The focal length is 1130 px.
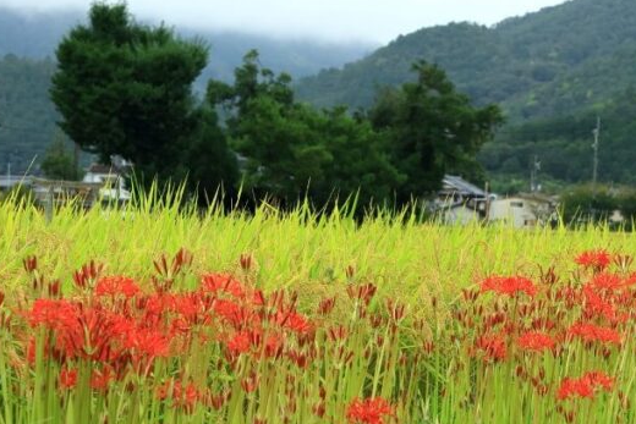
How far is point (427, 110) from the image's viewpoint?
47012mm

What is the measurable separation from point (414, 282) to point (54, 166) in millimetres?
77390

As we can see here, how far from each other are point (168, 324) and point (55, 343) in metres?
0.45

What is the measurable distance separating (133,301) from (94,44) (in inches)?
1600

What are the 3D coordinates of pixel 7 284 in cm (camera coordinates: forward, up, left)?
(493, -30, 131)

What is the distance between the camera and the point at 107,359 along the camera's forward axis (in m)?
3.02

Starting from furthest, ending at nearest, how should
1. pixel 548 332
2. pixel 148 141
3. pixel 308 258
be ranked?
pixel 148 141, pixel 308 258, pixel 548 332

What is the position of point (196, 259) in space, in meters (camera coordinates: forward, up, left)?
(5.76, -0.24, 0.61)

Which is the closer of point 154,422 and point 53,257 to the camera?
point 154,422

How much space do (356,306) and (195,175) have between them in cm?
3773

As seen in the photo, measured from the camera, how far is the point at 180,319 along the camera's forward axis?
3593 mm

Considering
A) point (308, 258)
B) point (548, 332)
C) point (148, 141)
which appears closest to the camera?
point (548, 332)

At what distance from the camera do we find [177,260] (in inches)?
132

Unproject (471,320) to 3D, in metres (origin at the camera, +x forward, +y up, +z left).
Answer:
(5.03, -0.49, -0.69)

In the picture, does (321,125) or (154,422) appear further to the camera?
(321,125)

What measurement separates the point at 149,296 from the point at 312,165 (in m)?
37.8

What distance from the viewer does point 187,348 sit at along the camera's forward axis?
160 inches

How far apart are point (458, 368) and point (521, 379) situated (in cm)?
152

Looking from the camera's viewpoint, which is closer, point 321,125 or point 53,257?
point 53,257

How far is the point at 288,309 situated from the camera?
3872 mm

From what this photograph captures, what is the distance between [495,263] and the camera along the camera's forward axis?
25.5 ft

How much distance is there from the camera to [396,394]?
20.5 ft

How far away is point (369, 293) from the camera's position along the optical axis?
4312 millimetres
